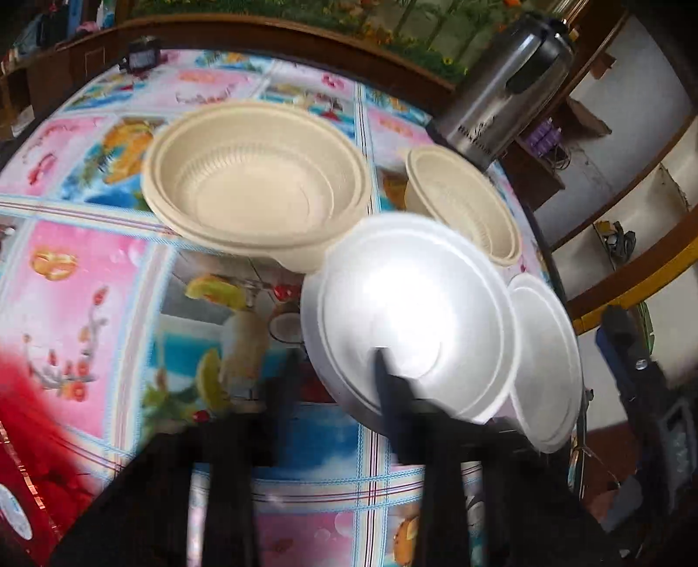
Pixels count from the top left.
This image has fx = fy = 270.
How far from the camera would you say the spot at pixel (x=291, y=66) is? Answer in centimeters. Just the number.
33.4
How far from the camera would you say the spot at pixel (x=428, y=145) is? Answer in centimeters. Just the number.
23.6
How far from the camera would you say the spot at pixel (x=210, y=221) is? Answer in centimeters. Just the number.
16.7
